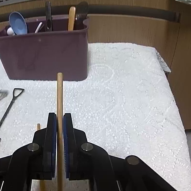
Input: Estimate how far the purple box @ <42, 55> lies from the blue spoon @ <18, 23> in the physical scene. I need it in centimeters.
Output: 11.0
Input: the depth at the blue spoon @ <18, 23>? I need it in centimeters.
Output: 26.4
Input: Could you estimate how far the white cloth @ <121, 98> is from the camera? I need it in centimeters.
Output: 26.0
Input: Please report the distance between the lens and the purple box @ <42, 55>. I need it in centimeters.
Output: 24.7
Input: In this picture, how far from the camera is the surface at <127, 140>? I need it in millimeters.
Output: 204
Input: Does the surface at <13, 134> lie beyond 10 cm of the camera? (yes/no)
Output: Yes
